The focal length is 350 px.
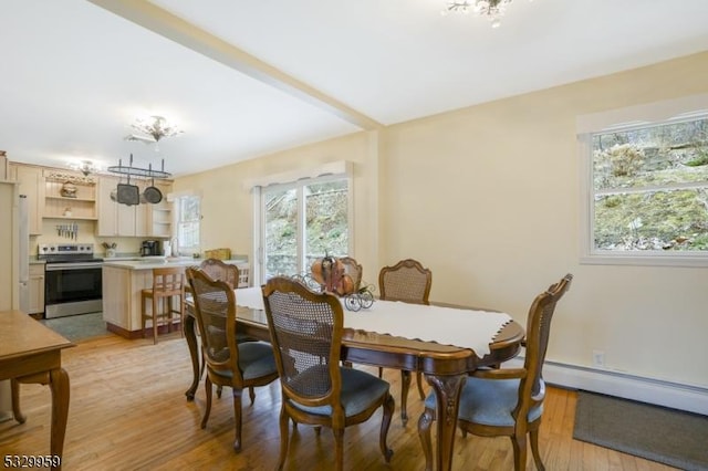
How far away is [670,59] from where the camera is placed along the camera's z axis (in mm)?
2520

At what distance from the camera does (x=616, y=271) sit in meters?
2.71

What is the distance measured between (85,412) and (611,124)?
441cm

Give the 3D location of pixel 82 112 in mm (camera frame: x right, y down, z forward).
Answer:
(-2637, -1198, 3402)

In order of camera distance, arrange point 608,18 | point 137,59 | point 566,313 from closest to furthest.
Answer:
point 608,18 < point 137,59 < point 566,313

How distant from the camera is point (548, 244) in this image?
2.98m

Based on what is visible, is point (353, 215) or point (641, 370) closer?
point (641, 370)

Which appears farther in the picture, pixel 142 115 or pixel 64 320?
pixel 64 320

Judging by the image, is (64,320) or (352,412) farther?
(64,320)

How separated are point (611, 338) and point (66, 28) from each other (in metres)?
4.30

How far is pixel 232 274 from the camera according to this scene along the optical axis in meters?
3.31

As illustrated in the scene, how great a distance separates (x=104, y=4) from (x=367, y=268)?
3027 millimetres

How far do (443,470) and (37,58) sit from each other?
3.52 m

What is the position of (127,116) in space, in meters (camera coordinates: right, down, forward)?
(-2.28, -1.20, 3.53)

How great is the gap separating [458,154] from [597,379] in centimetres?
223

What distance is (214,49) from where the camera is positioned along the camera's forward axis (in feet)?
7.31

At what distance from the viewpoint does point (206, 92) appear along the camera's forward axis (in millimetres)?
3025

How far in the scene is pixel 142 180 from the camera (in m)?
6.78

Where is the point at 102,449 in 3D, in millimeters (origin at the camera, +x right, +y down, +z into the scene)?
(-1481, 1260, 2062)

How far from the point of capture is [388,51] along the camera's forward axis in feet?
7.88

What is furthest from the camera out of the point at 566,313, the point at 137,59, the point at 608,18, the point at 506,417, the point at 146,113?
the point at 146,113

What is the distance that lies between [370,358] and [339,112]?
244 centimetres

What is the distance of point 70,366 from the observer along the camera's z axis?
131 inches
